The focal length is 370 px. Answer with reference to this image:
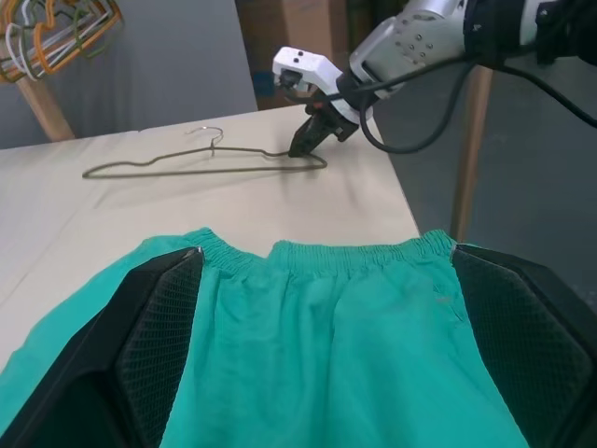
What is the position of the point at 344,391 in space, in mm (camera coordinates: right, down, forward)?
(24, 92, 200)

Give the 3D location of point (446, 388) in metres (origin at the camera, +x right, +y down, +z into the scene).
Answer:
(0.074, 0.084, 0.185)

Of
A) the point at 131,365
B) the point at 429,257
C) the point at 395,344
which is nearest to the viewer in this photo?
the point at 131,365

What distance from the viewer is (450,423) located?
0.572 feet

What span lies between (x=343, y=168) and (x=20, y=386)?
343 mm

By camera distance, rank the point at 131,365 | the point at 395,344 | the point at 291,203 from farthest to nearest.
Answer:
the point at 291,203 → the point at 395,344 → the point at 131,365

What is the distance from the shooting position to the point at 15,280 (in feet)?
1.141

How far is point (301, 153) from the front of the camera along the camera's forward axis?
0.447 m

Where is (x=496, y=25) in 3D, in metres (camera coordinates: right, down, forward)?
(0.150, -0.152, 0.277)

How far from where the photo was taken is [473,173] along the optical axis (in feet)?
2.389

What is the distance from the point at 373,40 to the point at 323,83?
6.2 cm

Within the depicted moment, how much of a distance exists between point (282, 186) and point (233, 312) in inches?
7.32

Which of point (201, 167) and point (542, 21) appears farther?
point (201, 167)

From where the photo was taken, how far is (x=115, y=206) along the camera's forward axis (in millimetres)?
423

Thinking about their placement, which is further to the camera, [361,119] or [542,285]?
[361,119]

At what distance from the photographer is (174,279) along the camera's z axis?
83 mm

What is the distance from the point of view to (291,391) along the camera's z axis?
202 millimetres

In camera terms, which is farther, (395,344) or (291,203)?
(291,203)

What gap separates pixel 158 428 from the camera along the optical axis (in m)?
0.071

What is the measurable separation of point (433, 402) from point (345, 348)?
5.6cm

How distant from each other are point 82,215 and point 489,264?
0.450m

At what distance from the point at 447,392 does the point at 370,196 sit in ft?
0.727

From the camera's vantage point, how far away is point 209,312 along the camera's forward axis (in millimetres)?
246
